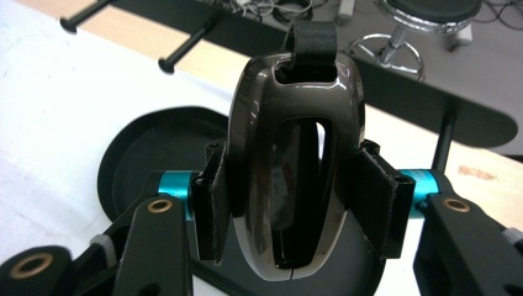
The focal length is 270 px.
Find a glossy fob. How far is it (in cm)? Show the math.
Location: (296, 119)
Edge pixels: (226, 165), (350, 168)
Size in the image = sqrt((350 - 226)**2 + (168 - 165)**2) = 124 px
True size ~ 4.0 cm
Depth = focal length * true size / size in the image = 270 * 4.0 / 124 = 8.7 cm
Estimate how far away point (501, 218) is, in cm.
30.9
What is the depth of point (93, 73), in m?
0.371
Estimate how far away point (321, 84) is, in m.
0.077
